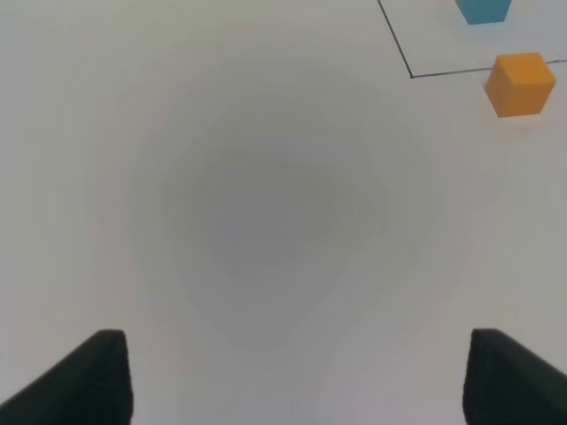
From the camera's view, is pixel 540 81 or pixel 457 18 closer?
pixel 540 81

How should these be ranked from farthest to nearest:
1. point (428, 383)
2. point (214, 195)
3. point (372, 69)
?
1. point (372, 69)
2. point (214, 195)
3. point (428, 383)

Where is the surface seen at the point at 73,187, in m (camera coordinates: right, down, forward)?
(-0.176, -0.019, 0.455)

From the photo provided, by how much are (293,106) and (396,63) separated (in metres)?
0.12

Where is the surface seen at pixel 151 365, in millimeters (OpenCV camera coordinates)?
(-87, 104, 360)

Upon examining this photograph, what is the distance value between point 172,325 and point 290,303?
3.30 inches

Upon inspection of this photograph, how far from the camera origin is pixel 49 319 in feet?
1.26

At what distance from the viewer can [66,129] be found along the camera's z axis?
49.5 centimetres

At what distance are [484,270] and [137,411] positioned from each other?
0.26 metres

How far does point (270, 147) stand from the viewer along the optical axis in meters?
0.47

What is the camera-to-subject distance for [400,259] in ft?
1.32

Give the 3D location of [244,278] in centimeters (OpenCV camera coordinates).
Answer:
(-2.8, 5.1, 39.8)

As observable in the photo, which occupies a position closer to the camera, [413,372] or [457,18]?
[413,372]

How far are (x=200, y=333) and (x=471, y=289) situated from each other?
0.638 ft

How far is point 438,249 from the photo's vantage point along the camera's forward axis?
0.41 metres

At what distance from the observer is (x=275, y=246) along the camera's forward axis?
41.3 cm

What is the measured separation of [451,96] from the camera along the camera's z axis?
505 millimetres

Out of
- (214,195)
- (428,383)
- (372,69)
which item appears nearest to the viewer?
(428,383)

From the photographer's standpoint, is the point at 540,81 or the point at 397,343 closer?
the point at 397,343

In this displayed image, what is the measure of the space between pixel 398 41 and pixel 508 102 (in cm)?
13.4

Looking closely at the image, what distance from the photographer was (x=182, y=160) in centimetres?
46.9

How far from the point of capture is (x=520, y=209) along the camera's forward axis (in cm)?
42.7

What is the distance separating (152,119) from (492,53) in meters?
0.34
